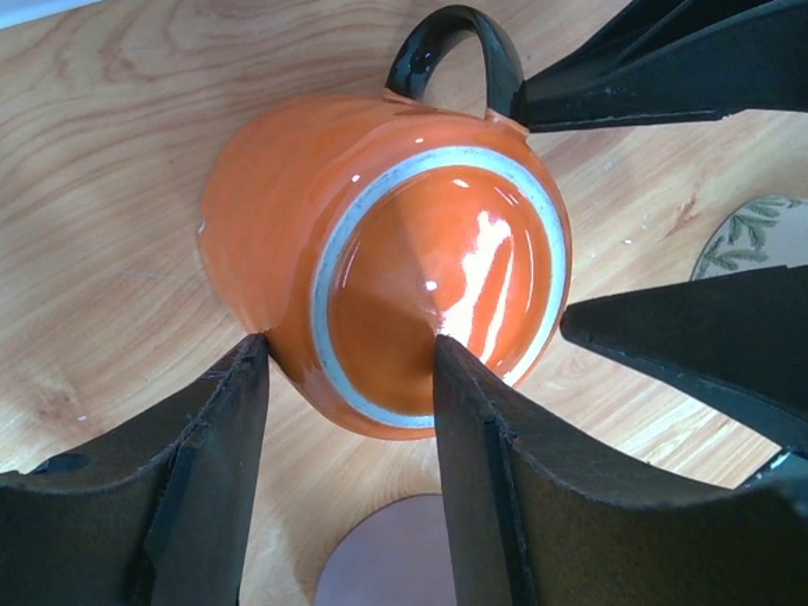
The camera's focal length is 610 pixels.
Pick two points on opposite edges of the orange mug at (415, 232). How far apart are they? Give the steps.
True span ≈ 8.1 cm
Opposite edges: (251, 330), (539, 160)
Span in pixels = √((539 - 251)² + (330 - 160)²) = 334 px
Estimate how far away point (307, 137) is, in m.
0.145
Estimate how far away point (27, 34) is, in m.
0.166
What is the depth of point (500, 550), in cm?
7.9
